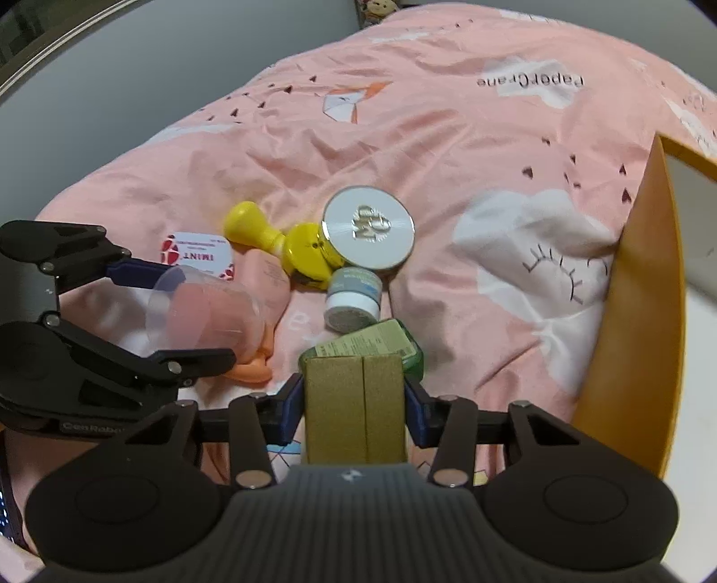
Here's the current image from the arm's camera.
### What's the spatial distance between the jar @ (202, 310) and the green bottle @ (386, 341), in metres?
~0.115 metres

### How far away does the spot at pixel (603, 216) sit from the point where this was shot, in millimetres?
~219 millimetres

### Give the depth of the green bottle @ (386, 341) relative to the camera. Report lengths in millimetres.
~215 millimetres

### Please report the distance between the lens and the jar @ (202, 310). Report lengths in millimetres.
~178 millimetres

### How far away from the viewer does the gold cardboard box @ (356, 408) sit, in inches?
~4.8 inches

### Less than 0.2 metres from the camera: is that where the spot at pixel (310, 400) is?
Yep

